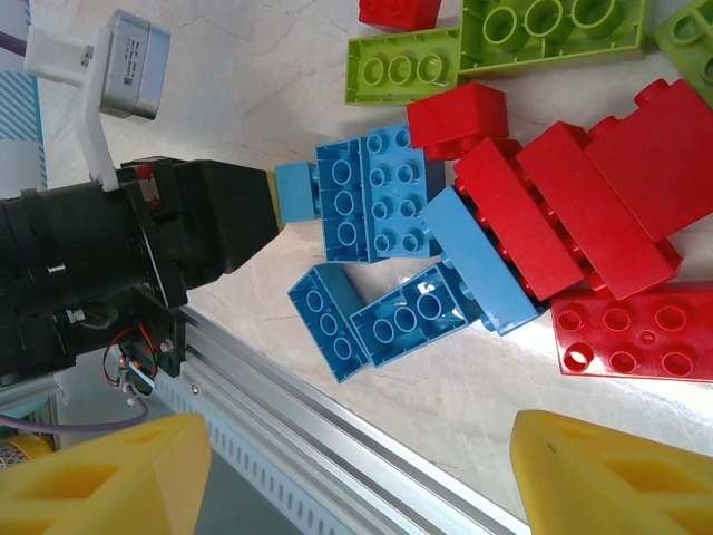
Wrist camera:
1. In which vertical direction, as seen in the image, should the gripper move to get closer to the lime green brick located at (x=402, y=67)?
Up.
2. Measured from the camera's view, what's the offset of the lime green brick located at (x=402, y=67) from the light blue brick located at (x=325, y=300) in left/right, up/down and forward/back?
Right by 39 millimeters / up by 115 millimeters / back by 44 millimeters.
